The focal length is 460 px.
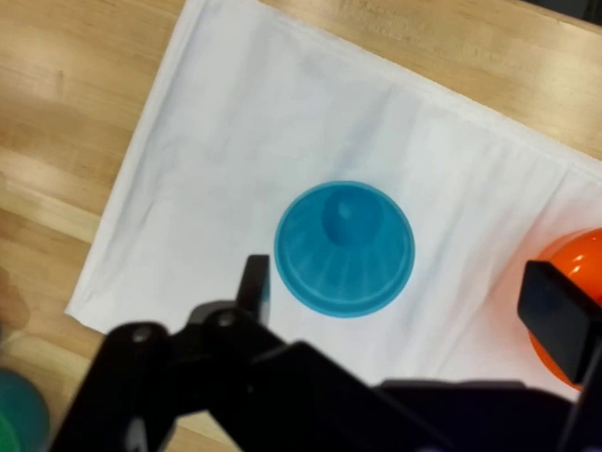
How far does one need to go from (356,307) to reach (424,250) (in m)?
0.108

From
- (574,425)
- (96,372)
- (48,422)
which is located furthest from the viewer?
(48,422)

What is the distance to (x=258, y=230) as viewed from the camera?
1.238 ft

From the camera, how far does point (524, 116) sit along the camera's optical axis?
0.332 meters

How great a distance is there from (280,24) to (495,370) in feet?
1.048

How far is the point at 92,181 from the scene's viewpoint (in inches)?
15.54

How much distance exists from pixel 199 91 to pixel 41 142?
0.485ft

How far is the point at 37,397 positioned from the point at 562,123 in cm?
50.5

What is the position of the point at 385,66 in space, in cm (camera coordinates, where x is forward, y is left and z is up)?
(34.2, -6.3, 11.9)

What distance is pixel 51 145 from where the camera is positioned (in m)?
0.396

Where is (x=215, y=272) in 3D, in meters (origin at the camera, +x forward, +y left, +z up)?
(0.390, 0.072, -0.039)

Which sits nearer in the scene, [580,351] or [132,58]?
[580,351]

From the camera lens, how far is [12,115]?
0.397m

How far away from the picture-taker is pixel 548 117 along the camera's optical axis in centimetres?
33.0

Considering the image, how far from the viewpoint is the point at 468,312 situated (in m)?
0.359

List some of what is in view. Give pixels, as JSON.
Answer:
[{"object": "blue cup", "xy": [345, 258]}]

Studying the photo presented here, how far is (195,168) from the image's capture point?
0.377 m

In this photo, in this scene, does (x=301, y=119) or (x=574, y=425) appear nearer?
(x=574, y=425)
